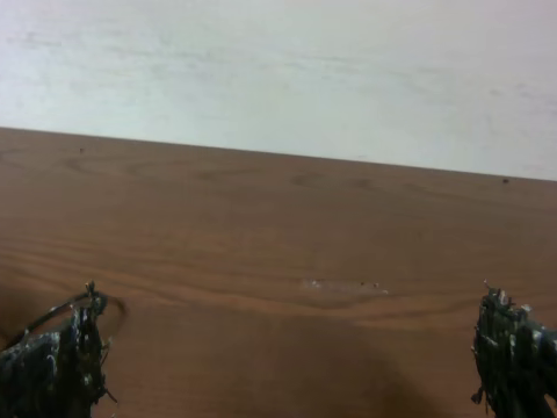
From where the camera sits, does the spot at [431, 256] lie nearer than the spot at [280, 308]?
=> No.
Checking: how far is the spot at [134, 251] from the spot at [107, 298]? A rough figure will do. Write numbers in words.
=> Sixty-seven millimetres.
From where this photo was taken, how far away is the spot at [277, 127]? A rough figure will do. Write numbers in words.
=> Five hundred ninety-four millimetres.
How far is the spot at [267, 233] from me, looking through this camera? A rough figure will do. Write numbers in words.
=> Four hundred twenty-one millimetres.
